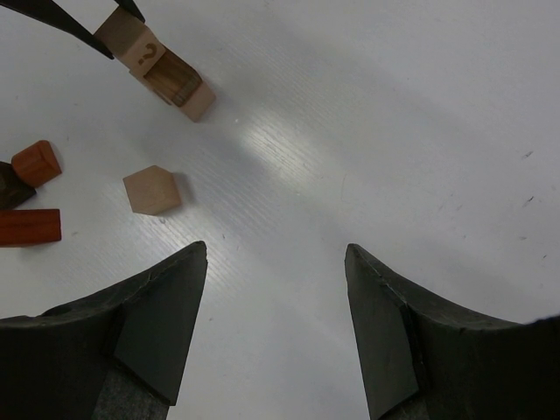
**What is the direct line distance between the loose tan cube located at (153, 189) and the red bar located at (31, 226)?**
distance from the loose tan cube located at (153, 189) to the red bar located at (31, 226) is roughly 12.3 cm

**What's the z-distance of the spot at (448, 261) from the camera?**
The spot at (448, 261) lies at roughly 26.5 cm from the camera.

**Distance of the spot at (115, 345) from the lens?**
Along the camera's viewing axis, the spot at (115, 345) is 7.4 cm out.

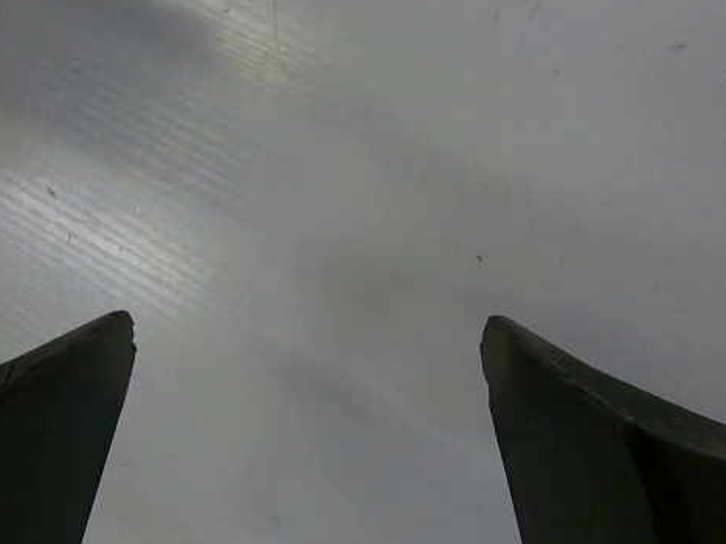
**What is the direct line distance between the spot at (573, 414) and the spot at (653, 206)?**
distance from the spot at (573, 414) to the spot at (653, 206) is roughly 15.1 cm

**What's the z-distance of the spot at (289, 439) from the camera?**
The spot at (289, 439) lies at roughly 23.6 cm from the camera.

**Distance of the spot at (459, 118) from the lens?**
Along the camera's viewing axis, the spot at (459, 118) is 21.8 cm out.

